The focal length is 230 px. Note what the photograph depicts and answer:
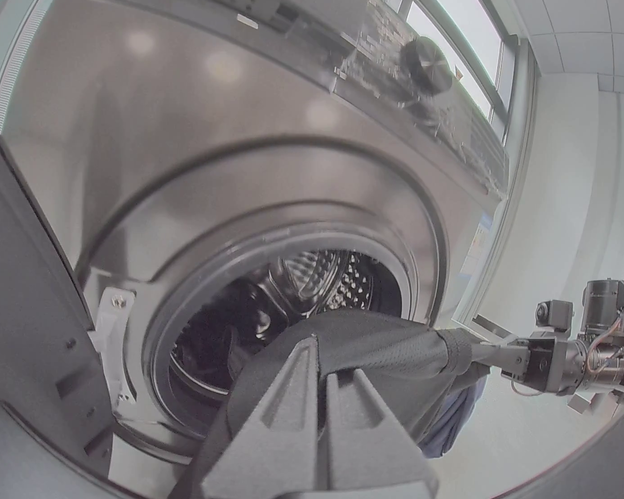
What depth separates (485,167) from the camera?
254 mm

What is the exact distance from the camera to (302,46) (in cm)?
11.9

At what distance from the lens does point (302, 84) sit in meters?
0.133

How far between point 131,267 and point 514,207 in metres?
2.563

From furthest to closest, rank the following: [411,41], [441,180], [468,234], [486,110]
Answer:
[486,110], [468,234], [441,180], [411,41]

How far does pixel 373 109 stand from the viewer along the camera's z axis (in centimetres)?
16.3

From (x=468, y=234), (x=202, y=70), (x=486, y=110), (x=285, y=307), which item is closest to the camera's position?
(x=202, y=70)

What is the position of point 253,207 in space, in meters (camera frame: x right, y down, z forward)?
(-0.044, -0.031, 0.167)

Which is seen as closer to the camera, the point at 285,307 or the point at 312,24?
the point at 312,24

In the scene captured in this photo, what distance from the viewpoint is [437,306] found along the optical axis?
0.343m

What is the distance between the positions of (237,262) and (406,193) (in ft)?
0.587

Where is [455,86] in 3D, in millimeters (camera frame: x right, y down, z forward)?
(165, -180, 197)

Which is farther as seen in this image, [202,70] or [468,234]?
[468,234]

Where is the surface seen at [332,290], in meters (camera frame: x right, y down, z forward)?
(0.053, 0.110, 0.619)

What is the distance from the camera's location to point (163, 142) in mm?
114

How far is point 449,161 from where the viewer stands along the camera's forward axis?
22.5cm

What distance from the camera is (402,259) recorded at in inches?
10.02

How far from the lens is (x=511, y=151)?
154.0 centimetres

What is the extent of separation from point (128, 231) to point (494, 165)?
1.417ft

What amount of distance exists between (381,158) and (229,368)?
398 mm

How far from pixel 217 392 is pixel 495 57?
287.4 cm

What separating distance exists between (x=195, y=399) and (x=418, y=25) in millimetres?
1780

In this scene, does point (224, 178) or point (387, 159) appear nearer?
point (224, 178)
